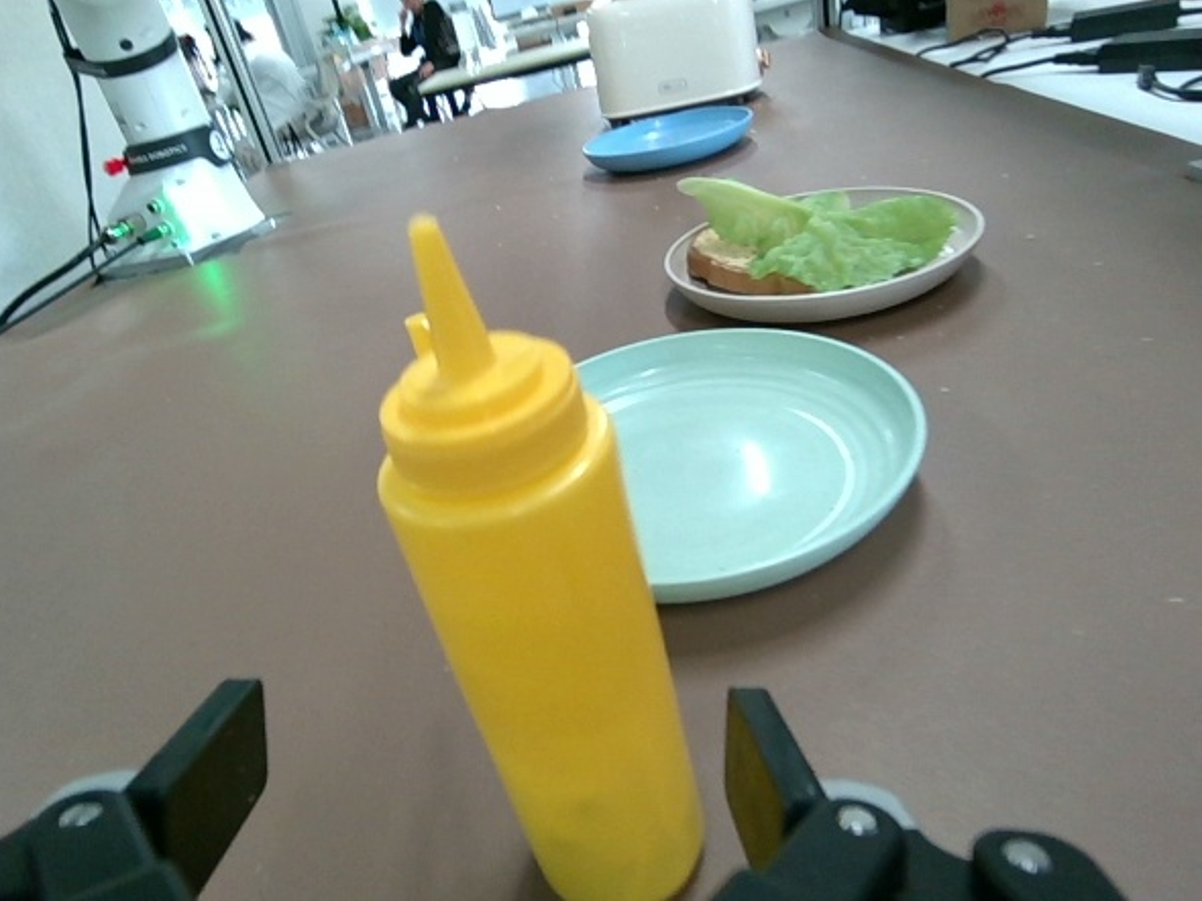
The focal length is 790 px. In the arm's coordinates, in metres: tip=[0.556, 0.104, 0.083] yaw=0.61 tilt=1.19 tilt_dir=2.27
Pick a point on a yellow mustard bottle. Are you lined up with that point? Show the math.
Yellow mustard bottle: pixel (502, 498)
Going straight down, the gripper lands at: (503, 702)
Gap right in the image: about 0.015 m
Gap up in the image: about -0.005 m, after correcting for the viewing angle (in raw pixels, the point is above the landing spot)
Image right, in the arm's axes = (cos(yaw), sin(yaw)) = (cos(0.61), sin(0.61)) = (0.820, 0.573)
Image up, in the arm's axes = (-sin(yaw), cos(yaw)) = (-0.573, 0.820)
Move = gap right * image right + gap up * image up = 0.015 * (0.820, 0.573) + (-0.005) * (-0.573, 0.820) = (0.015, 0.004) m
Target = tip + move = (0.556, 0.104) + (0.015, 0.004) = (0.571, 0.108) m
Length of the move = sqrt(0.015^2 + 0.004^2) = 0.016 m
Lined up (within 0.02 m)? 0.016 < 0.02, so yes
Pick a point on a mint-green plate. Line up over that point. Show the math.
Mint-green plate: pixel (775, 443)
Going straight down, the gripper lands at: (503, 702)
Gap right in the image: about 0.098 m
Gap up in the image: about 0.193 m
Image right, in the arm's axes = (cos(yaw), sin(yaw)) = (cos(0.61), sin(0.61)) = (0.820, 0.573)
Image up, in the arm's axes = (-sin(yaw), cos(yaw)) = (-0.573, 0.820)
Move = gap right * image right + gap up * image up = 0.098 * (0.820, 0.573) + 0.193 * (-0.573, 0.820) = (-0.030, 0.214) m
Target = tip + move = (0.556, 0.104) + (-0.030, 0.214) = (0.526, 0.318) m
Length of the move = sqrt((-0.030)^2 + 0.214^2) = 0.216 m
Lined up before moving (within 0.02 m)? 0.216 >= 0.02, so no
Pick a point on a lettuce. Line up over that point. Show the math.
Lettuce: pixel (828, 243)
Going straight down, the gripper lands at: (503, 702)
Gap right in the image: about 0.172 m
Gap up in the image: about 0.340 m
Image right, in the arm's axes = (cos(yaw), sin(yaw)) = (cos(0.61), sin(0.61)) = (0.820, 0.573)
Image up, in the arm's axes = (-sin(yaw), cos(yaw)) = (-0.573, 0.820)
Move = gap right * image right + gap up * image up = 0.172 * (0.820, 0.573) + 0.340 * (-0.573, 0.820) = (-0.054, 0.377) m
Target = tip + move = (0.556, 0.104) + (-0.054, 0.377) = (0.502, 0.481) m
Length of the move = sqrt((-0.054)^2 + 0.377^2) = 0.381 m
Lined up before moving (within 0.02 m)? 0.381 >= 0.02, so no
